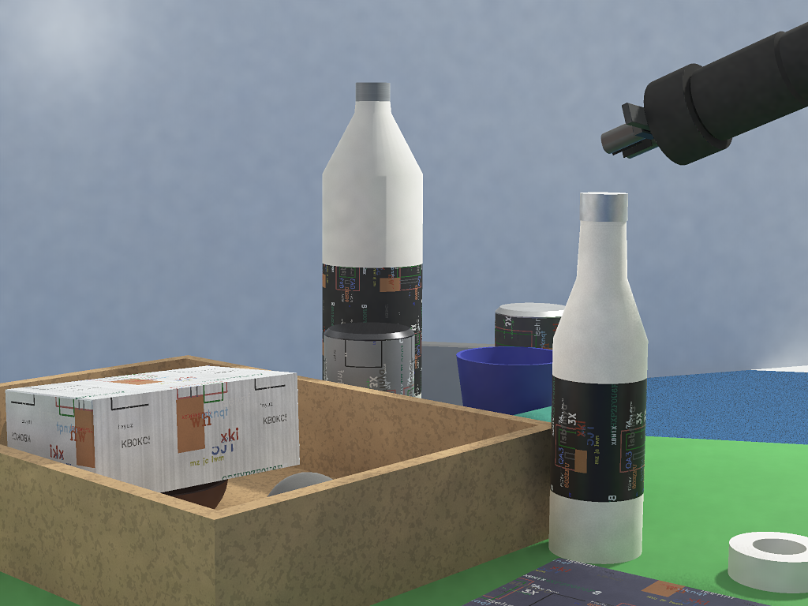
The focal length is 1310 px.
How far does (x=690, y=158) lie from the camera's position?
1.00 metres

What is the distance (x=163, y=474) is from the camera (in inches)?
32.02

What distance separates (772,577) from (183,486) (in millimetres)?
363

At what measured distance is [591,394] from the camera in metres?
0.81

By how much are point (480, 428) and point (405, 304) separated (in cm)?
23.6

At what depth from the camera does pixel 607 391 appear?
0.81 metres

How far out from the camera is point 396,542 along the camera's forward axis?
0.76m

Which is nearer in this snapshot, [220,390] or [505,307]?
[220,390]

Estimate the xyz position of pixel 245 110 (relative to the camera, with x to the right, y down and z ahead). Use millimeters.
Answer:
(-528, -641, 4349)

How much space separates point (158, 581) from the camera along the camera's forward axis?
0.69 meters

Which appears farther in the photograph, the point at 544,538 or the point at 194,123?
the point at 194,123

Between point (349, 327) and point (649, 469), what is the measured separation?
0.883ft

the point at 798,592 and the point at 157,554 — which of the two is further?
the point at 798,592

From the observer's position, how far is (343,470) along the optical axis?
100.6 centimetres

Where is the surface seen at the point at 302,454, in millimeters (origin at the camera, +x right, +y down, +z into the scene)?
(-80, 120, 1037)

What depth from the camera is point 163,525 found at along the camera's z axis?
68.5cm

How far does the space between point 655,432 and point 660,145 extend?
3.26m
